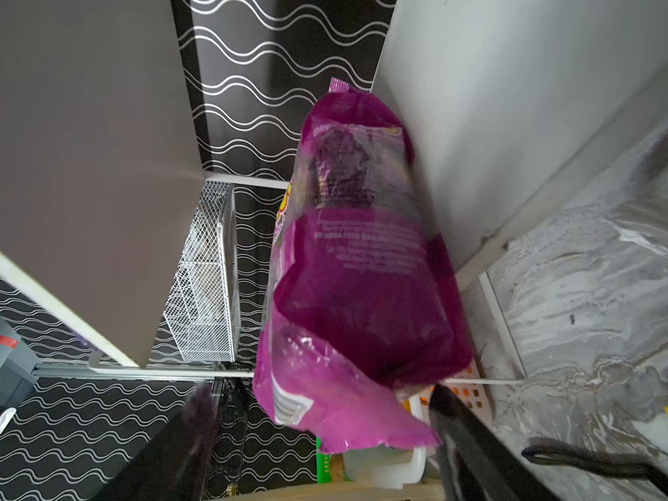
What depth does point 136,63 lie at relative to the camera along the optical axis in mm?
162

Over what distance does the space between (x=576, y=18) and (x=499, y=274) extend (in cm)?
26.9

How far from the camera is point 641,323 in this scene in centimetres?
18.6

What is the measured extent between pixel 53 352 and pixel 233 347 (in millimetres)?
704

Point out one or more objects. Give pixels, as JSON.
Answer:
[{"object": "purple snack packet", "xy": [360, 278]}]

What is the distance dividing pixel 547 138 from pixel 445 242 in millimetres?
49

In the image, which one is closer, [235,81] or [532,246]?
[532,246]

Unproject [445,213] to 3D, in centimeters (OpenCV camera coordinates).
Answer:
(4.6, -1.4, 11.8)

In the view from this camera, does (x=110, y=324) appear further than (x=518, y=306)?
No

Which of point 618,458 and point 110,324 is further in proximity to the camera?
point 618,458

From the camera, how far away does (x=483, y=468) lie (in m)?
0.068

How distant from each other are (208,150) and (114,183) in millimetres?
291

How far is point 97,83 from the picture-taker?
0.131 meters

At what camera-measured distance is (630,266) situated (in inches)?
7.62

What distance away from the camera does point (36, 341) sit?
2.544 feet

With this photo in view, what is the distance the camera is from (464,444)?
0.250 ft

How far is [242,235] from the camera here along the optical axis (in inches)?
21.47

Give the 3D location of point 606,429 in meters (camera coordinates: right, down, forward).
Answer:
(0.184, 0.113, 0.200)
